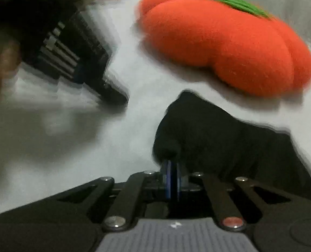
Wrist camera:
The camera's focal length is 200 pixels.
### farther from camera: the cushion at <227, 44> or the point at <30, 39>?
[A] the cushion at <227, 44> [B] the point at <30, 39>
A

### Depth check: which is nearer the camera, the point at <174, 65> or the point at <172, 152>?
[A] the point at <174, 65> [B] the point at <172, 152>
B

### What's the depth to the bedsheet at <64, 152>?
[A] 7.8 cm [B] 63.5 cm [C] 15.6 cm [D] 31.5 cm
C

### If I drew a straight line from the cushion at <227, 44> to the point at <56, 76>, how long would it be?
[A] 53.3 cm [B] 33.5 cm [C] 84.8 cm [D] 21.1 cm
D

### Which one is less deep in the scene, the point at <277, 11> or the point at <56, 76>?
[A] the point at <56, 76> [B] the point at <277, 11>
A

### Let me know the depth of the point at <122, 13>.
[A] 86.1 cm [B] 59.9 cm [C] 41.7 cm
C

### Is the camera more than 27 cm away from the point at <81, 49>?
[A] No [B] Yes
A

